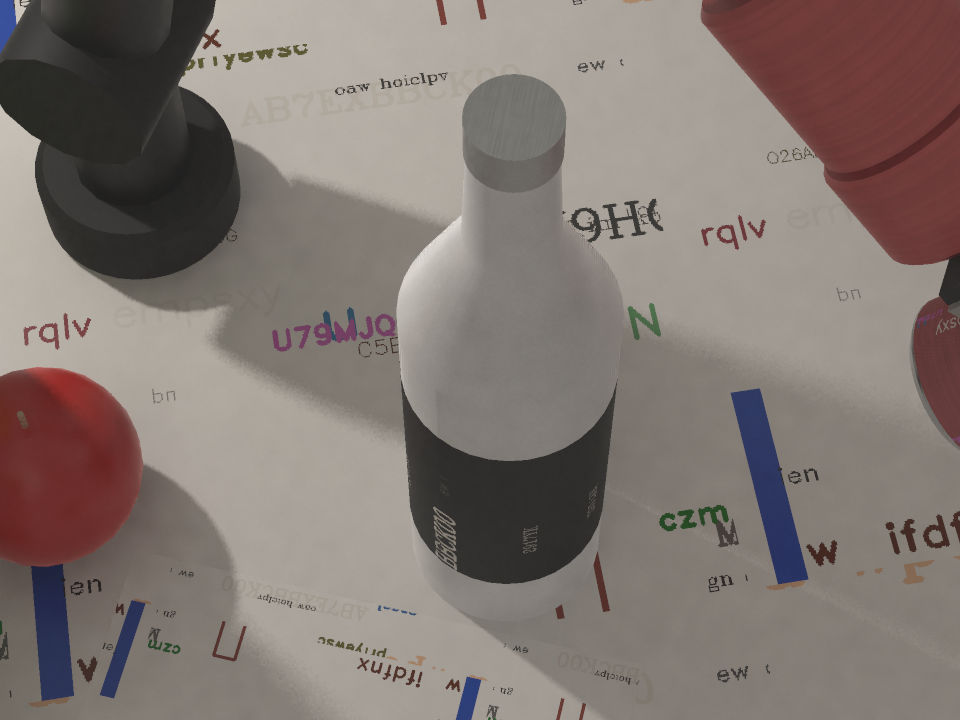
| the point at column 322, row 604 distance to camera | 889 millimetres |
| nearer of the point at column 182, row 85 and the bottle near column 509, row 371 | the bottle near column 509, row 371 |
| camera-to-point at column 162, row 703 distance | 870 millimetres |
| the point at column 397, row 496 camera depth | 912 millimetres |
